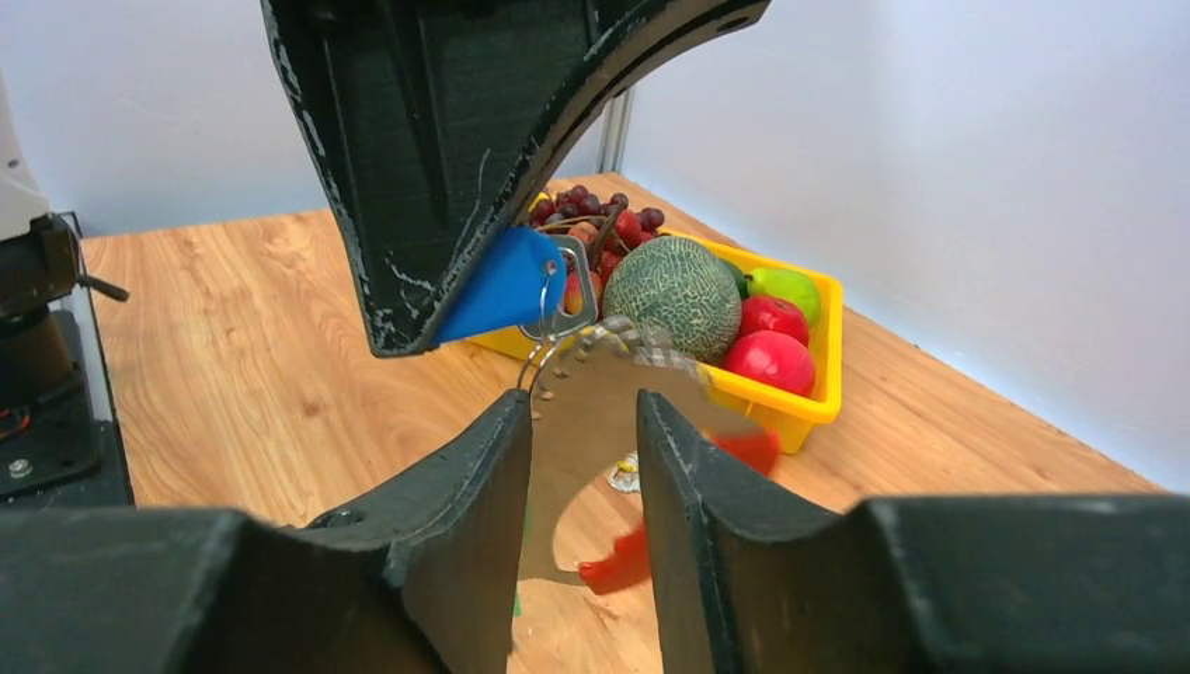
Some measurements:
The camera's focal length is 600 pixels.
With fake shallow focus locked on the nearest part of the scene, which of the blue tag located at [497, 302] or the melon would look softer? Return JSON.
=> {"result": "the melon"}
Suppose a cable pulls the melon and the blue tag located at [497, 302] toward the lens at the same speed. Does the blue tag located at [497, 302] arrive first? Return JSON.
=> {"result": "yes"}
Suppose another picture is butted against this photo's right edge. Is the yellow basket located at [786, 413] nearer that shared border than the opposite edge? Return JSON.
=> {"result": "yes"}
